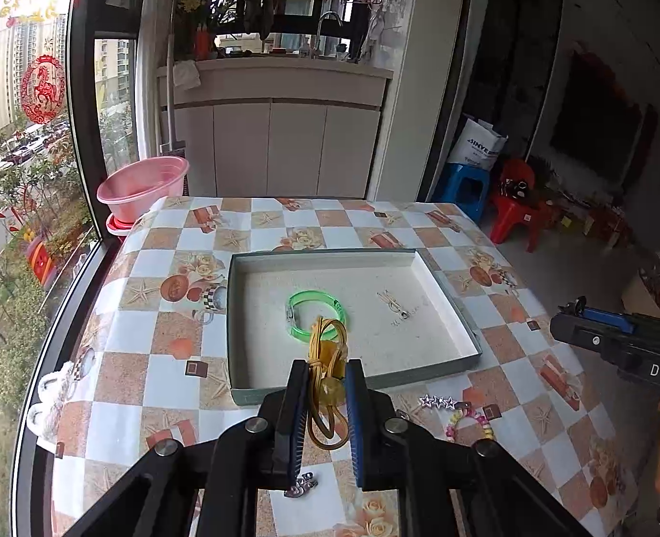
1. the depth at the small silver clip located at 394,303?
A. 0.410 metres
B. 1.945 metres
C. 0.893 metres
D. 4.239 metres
A
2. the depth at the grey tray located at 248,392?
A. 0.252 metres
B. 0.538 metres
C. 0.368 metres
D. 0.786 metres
A
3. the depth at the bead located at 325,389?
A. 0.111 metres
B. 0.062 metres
A
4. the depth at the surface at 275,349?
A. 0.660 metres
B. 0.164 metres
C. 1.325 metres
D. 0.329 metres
D
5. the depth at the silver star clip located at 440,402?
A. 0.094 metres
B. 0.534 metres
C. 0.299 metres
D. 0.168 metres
C
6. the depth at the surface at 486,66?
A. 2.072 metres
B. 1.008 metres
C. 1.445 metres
C
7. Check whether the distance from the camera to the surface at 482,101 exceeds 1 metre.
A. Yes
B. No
A
